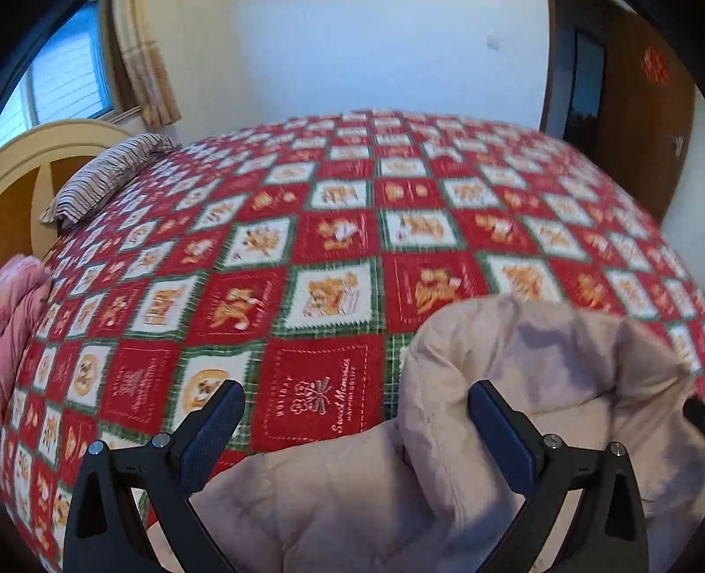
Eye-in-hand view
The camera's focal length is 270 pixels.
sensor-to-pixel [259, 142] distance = 61.4 cm
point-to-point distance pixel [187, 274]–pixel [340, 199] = 21.8 cm
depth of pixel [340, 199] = 34.5 cm
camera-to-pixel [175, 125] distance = 106.5 cm
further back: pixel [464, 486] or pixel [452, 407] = Pixel [452, 407]
